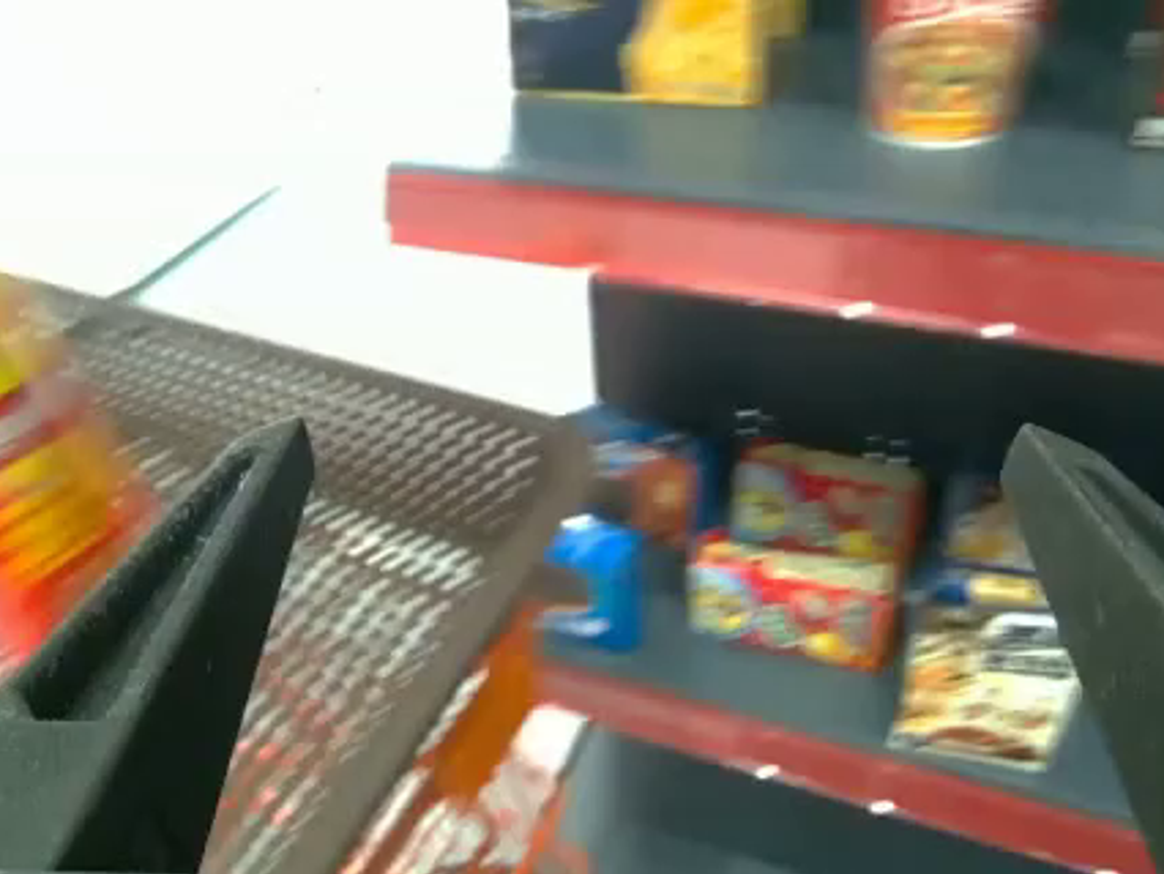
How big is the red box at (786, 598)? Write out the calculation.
Actual size ≈ 15.4 cm
Endpoints: (691, 580), (892, 619)
Size in pixels = √((892 − 691)² + (619 − 580)²) = 205 px
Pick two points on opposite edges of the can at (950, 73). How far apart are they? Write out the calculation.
Actual size ≈ 7.7 cm
Endpoints: (867, 73), (1026, 73)
Size in pixels = 1026 − 867 = 159 px
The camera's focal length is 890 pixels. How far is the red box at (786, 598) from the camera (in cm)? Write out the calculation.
Depth = focal length × actual size / size in pixels = 890 × 15.4 / 205 = 66.9 cm
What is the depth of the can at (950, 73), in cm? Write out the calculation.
Depth = focal length × actual size / size in pixels = 890 × 7.7 / 159 = 43.1 cm
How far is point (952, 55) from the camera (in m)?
0.438
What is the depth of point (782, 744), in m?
0.653
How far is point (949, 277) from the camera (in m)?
0.417
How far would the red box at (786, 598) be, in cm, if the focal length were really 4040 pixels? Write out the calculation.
Depth = focal length × actual size / size in pixels = 4040 × 15.4 / 205 = 303.5 cm
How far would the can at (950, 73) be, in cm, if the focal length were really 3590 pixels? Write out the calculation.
Depth = focal length × actual size / size in pixels = 3590 × 7.7 / 159 = 173.9 cm
